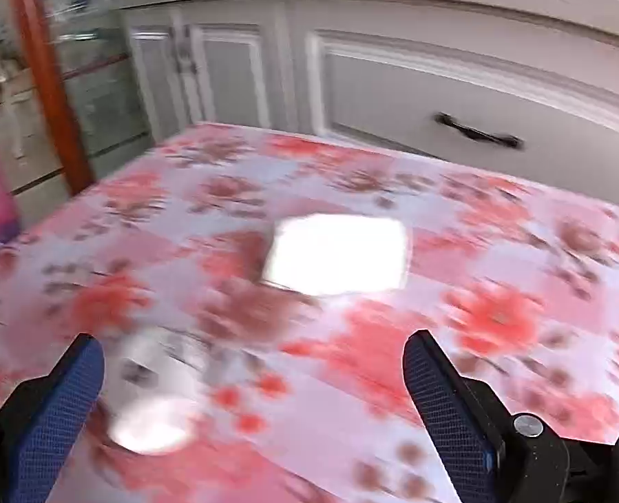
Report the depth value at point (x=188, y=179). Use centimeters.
In camera coordinates, point (x=188, y=179) has a depth of 44.2 cm.

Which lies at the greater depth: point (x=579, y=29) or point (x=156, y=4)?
In terms of distance to the camera, between point (x=579, y=29) and point (x=156, y=4) the larger belongs to point (x=156, y=4).

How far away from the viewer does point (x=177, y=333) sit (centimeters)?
The distance from the camera to point (x=177, y=333) comes out to 27.2 cm.

